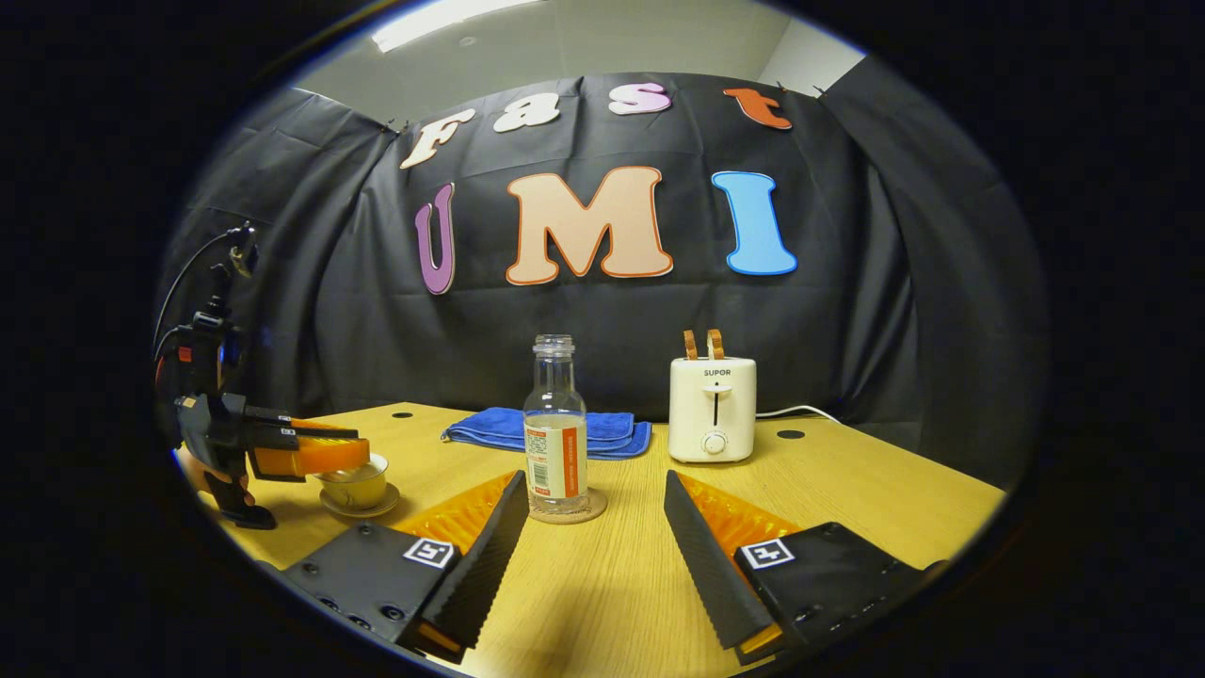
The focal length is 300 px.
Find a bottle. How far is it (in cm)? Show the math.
Pixel: (554, 406)
Edges: (525, 425), (585, 423)
Size in pixels = sqrt((585 - 525)^2 + (425 - 423)^2) = 60 px
Physical size ≈ 5.4 cm
Depth = focal length * physical size / size in pixels = 300 * 5.4 / 60 = 27.0 cm
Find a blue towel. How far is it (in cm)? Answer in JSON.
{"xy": [617, 436], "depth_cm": 47.2}
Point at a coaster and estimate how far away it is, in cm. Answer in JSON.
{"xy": [562, 519], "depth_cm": 24.2}
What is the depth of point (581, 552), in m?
0.194
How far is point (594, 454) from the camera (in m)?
0.435
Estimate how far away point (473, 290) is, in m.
0.679
